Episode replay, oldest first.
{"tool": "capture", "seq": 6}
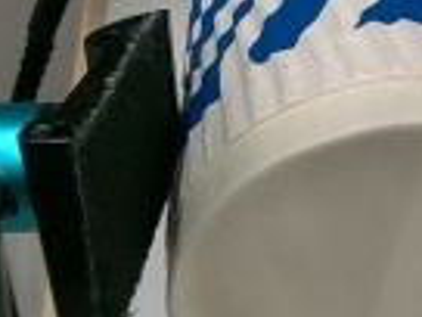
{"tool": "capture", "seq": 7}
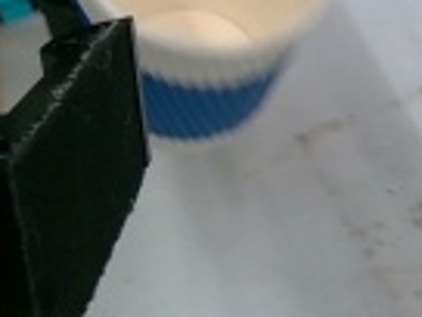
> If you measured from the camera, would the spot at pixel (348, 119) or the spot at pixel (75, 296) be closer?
the spot at pixel (75, 296)
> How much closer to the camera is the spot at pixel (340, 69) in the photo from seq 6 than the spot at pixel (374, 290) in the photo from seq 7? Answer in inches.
7.9 in
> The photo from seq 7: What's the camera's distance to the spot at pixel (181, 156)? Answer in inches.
13.3 in
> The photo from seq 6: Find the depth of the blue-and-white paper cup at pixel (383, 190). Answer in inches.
2.7 in
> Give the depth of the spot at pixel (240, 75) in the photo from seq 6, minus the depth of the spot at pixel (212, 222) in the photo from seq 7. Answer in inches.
-9.2 in
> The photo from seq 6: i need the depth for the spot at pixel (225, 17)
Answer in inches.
3.4 in
